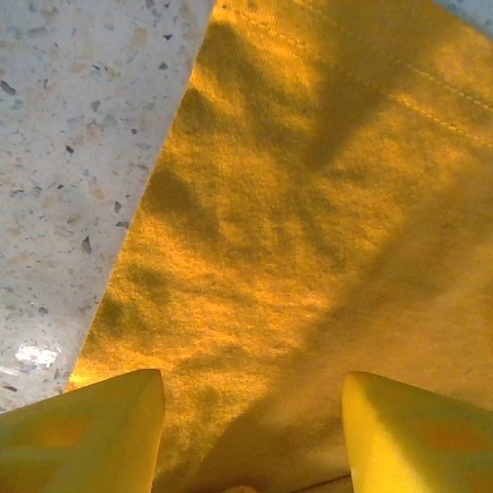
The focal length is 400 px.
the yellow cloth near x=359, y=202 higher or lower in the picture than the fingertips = higher
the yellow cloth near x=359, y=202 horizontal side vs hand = right
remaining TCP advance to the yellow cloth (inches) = 1
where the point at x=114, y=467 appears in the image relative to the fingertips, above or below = below
